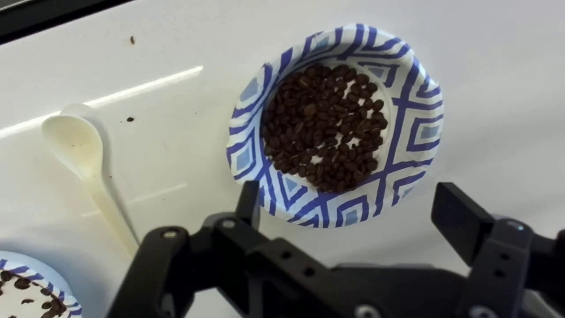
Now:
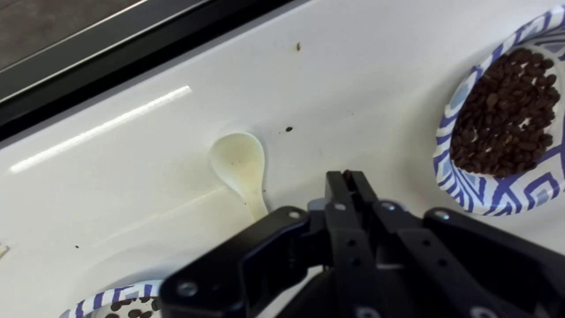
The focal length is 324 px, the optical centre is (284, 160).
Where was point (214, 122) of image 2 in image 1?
[50, 103]
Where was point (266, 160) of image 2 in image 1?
[109, 147]
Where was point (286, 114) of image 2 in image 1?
[127, 104]
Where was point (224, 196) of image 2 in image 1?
[69, 177]
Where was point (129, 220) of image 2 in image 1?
out of view
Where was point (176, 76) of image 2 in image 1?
[7, 53]
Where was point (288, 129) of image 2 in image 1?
[130, 119]
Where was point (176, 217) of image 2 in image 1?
[19, 191]
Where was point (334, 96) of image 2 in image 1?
[174, 93]
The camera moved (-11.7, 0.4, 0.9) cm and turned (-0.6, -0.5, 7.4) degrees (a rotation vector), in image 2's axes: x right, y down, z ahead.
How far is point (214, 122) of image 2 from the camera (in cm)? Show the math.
Match in image 1: (50, 103)
Lens distortion: small
Corrected for the turn = (50, 103) rotated by (0.6, 0.5, -7.4) degrees = (48, 130)
Disparity in x = 48 - 214 = -166 px
Pixels from centre = 48 - 284 = -236 px
Depth = (focal length * move right - pixels from centre * move ahead) / disparity = (324 * (-11.7) - (-236) * 0.9) / (-166) = (-3790.8 - (-212.4)) / (-166) = -3578.4 / (-166) = 21.6 cm
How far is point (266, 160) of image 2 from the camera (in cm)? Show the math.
Match in image 1: (109, 147)
Lens distortion: small
Corrected for the turn = (109, 147) rotated by (0.6, 0.5, -7.4) degrees = (112, 166)
Disparity in x = 112 - 266 = -154 px
Pixels from centre = 112 - 284 = -172 px
Depth = (focal length * move right - pixels from centre * move ahead) / disparity = (324 * (-11.7) - (-172) * 0.9) / (-154) = (-3790.8 - (-154.8)) / (-154) = -3636 / (-154) = 23.6 cm
